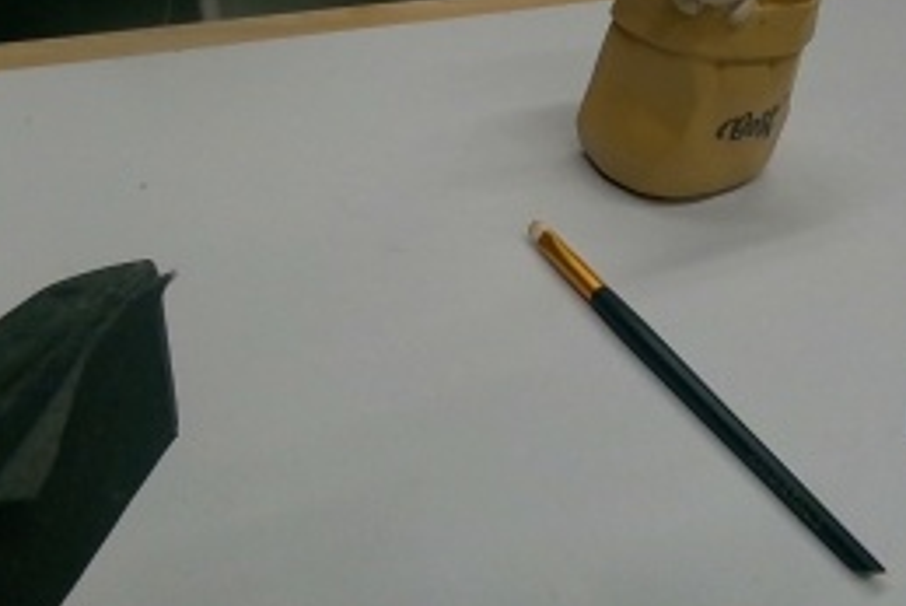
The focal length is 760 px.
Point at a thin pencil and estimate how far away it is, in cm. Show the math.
Pixel: (631, 331)
Edge pixels: (530, 228), (874, 572)
Apparent span = sqrt((874 - 530)^2 + (572 - 228)^2) = 486 px
Physical span ≈ 14.6 cm
Distance from the camera = focal length * physical span / apparent span = 760 * 14.6 / 486 = 22.8 cm
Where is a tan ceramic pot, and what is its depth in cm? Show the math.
Pixel: (683, 117)
Edge pixels: (604, 46), (787, 105)
Apparent span = sqrt((787 - 604)^2 + (105 - 46)^2) = 192 px
Physical span ≈ 7.4 cm
Distance from the camera = focal length * physical span / apparent span = 760 * 7.4 / 192 = 29.3 cm
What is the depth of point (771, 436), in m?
0.206
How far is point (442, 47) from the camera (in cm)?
42.9
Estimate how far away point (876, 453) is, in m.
0.202
